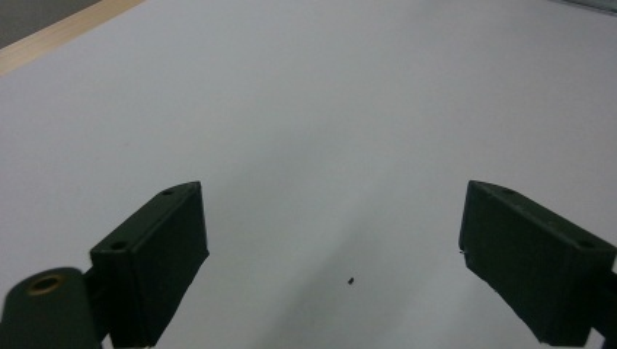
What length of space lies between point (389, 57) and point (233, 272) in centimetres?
20.6

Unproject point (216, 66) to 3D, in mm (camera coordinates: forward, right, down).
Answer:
(264, -78, -91)

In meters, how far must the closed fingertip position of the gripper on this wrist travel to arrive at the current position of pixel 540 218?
0.06

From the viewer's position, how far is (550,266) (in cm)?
6.7

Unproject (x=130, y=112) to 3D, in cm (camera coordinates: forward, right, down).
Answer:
(23.6, -13.4, -4.7)

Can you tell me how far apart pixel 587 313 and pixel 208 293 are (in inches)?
5.69

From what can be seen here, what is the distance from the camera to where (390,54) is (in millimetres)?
263

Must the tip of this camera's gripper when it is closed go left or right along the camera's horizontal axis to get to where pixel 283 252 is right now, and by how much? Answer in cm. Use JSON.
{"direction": "left", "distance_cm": 2.3}

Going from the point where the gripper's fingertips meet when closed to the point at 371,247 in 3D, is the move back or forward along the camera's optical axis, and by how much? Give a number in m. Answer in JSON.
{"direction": "forward", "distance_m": 0.053}

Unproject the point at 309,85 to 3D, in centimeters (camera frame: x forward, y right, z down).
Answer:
(24.5, 0.0, -7.0)

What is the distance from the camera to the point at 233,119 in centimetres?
22.6

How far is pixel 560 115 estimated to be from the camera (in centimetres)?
21.4

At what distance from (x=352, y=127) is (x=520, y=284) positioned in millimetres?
155

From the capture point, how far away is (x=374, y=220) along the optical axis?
0.18 m

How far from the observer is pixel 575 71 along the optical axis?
0.777ft

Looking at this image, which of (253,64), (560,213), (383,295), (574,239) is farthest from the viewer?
(253,64)

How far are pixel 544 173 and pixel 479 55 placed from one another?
0.385ft

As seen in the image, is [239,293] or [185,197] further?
[239,293]

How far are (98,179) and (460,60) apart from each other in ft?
0.92

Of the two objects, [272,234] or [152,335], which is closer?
[152,335]

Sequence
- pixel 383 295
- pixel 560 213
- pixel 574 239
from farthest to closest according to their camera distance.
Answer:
pixel 560 213 → pixel 383 295 → pixel 574 239

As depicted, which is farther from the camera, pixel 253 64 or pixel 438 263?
pixel 253 64

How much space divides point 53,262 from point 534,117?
30.8cm

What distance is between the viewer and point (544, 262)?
6.8 centimetres

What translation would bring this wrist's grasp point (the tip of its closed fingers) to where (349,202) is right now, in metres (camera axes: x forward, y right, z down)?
(0.070, 0.014, 0.009)

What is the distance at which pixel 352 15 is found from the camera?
30.0 centimetres

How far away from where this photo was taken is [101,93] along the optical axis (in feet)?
0.82
